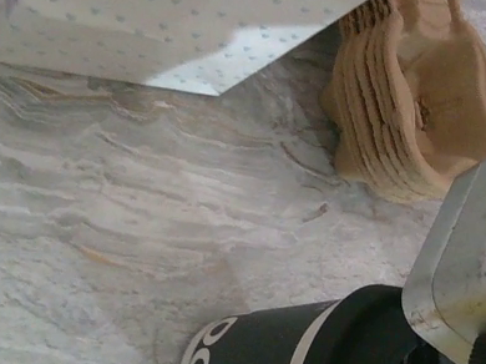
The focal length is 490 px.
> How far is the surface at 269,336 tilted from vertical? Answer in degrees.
5
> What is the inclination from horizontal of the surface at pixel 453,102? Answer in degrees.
81
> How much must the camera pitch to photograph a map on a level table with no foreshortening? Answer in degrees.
33
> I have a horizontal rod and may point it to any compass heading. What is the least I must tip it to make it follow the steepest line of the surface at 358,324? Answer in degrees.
30
